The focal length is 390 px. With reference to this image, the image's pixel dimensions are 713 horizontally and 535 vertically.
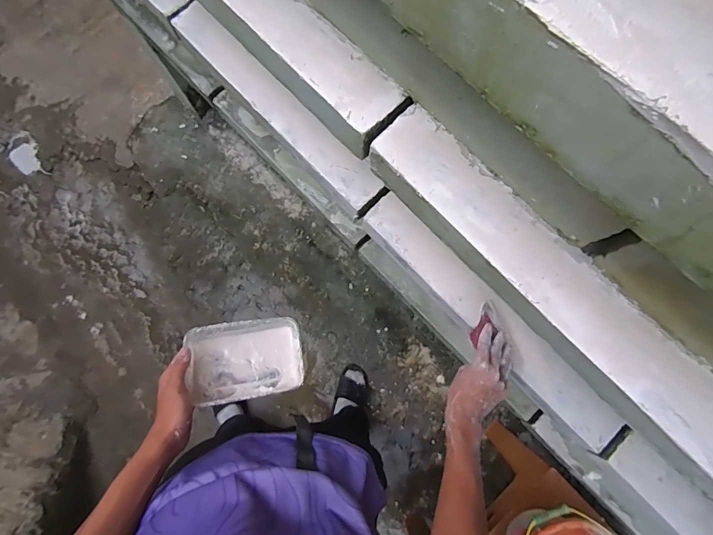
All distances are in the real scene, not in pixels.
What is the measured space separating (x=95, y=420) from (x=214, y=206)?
0.90 meters

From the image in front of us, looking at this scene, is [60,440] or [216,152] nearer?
[60,440]

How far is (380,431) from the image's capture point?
1.40m

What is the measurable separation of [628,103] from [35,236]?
192.8 cm

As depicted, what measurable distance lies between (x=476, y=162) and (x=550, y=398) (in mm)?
479

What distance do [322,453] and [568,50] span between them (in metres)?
0.52

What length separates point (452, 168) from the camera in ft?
1.57

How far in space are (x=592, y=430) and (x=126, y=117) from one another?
196.2 centimetres

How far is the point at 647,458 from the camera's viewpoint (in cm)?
66.6

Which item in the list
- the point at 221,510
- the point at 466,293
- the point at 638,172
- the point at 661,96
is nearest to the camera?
the point at 661,96

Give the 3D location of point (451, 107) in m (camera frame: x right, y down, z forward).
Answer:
(0.111, -0.188, 0.451)

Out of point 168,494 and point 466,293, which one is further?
point 466,293

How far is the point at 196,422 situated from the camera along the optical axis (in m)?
1.34

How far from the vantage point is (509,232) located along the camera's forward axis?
463 millimetres

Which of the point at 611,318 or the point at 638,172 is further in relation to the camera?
the point at 611,318

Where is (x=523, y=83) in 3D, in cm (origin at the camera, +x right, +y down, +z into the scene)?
(10.2, -11.3, 23.6)

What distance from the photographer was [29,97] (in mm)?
1713

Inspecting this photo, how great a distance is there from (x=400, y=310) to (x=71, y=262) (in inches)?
51.48

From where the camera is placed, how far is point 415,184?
0.47 metres

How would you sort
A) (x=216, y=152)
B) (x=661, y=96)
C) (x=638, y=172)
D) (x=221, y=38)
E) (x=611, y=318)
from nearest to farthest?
1. (x=661, y=96)
2. (x=638, y=172)
3. (x=611, y=318)
4. (x=221, y=38)
5. (x=216, y=152)

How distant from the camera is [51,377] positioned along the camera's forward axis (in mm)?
1366

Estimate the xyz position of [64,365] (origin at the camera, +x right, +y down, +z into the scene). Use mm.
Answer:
(-1111, 372, 1467)

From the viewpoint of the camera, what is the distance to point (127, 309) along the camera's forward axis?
4.827 ft
